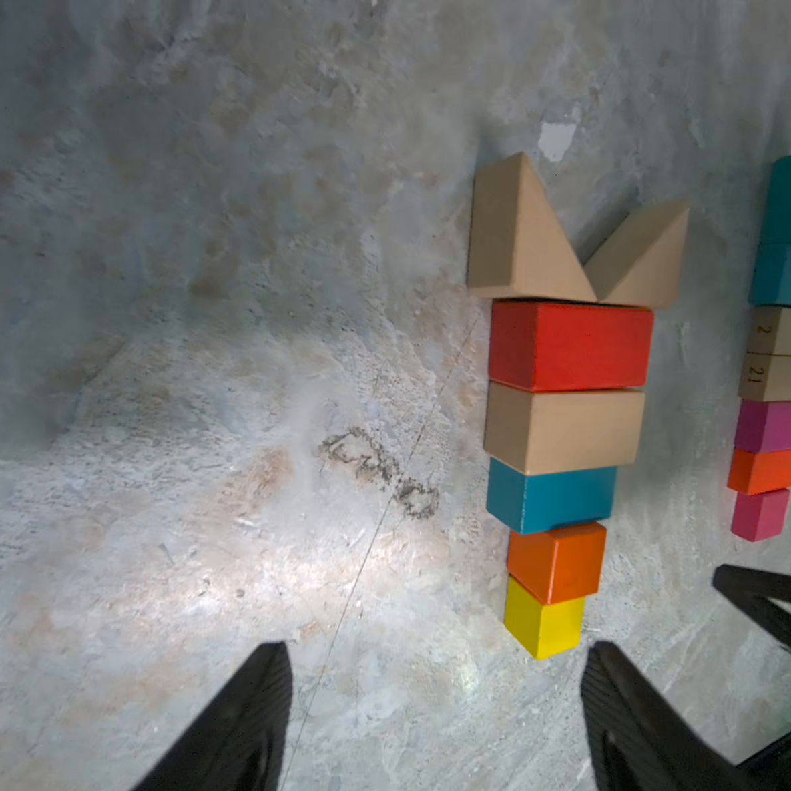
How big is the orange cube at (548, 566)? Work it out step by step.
Real span ≈ 4.0 cm
Edge pixels: (509, 571), (602, 560)
Span in pixels = sqrt((602 - 509)^2 + (571 - 560)^2) = 94 px
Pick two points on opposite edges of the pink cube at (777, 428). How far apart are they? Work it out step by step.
Real span ≈ 2.8 cm
Edge pixels: (777, 401), (777, 450)
Span in pixels = 450 - 401 = 49 px
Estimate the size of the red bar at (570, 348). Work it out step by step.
Real span ≈ 6.5 cm
Edge pixels: (490, 343), (649, 353)
Span in pixels = sqrt((649 - 490)^2 + (353 - 343)^2) = 159 px
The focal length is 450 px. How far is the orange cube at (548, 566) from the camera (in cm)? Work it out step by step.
Depth = focal length * real span / span in pixels = 450 * 4.0 / 94 = 19.1 cm
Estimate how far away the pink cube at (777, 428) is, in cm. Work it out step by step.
Depth = focal length * real span / span in pixels = 450 * 2.8 / 49 = 25.7 cm
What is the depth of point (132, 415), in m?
0.131
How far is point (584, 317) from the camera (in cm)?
16.4
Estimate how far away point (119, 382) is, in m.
0.128
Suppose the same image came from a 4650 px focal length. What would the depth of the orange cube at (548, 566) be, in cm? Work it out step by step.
Depth = focal length * real span / span in pixels = 4650 * 4.0 / 94 = 197.9 cm
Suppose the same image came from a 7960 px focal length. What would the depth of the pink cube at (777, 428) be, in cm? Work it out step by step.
Depth = focal length * real span / span in pixels = 7960 * 2.8 / 49 = 454.9 cm
